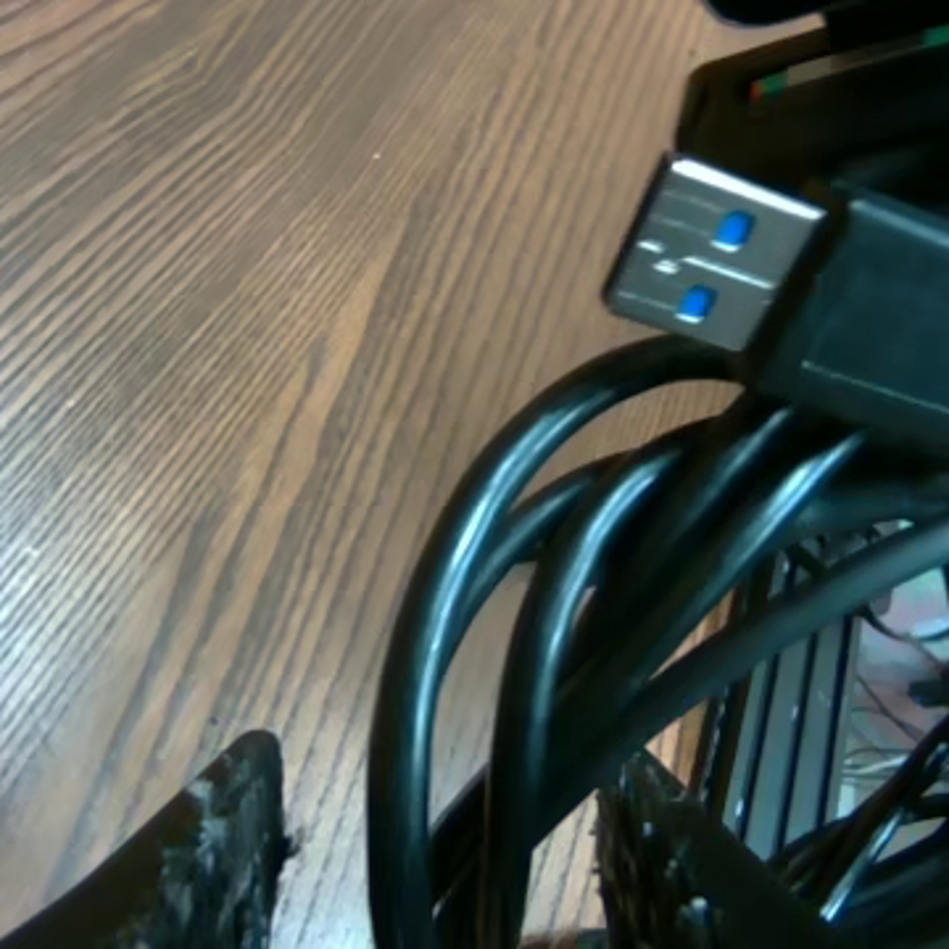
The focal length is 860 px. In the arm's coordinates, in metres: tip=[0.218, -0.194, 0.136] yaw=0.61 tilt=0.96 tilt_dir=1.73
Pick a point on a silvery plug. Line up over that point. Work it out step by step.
Silvery plug: pixel (715, 251)
Going straight down, the gripper lands at: (444, 779)
Error right in the picture ≈ 0.009 m
Error up in the picture ≈ 0.052 m
Picture right, in the arm's axes = (cos(yaw), sin(yaw)) = (cos(0.61), sin(0.61)) = (0.820, 0.573)
Picture up, in the arm's axes = (-sin(yaw), cos(yaw)) = (-0.573, 0.820)
Move = error right × picture right + error up × picture up = 0.009 × (0.820, 0.573) + 0.052 × (-0.573, 0.820) = (-0.022, 0.048) m
New position = tip + move = (0.218, -0.194) + (-0.022, 0.048) = (0.196, -0.146) m
Length of the move = √((-0.022)² + 0.048²) = 0.053 m
Already lined up (within 0.02 m)? 0.053 ≥ 0.02, so no
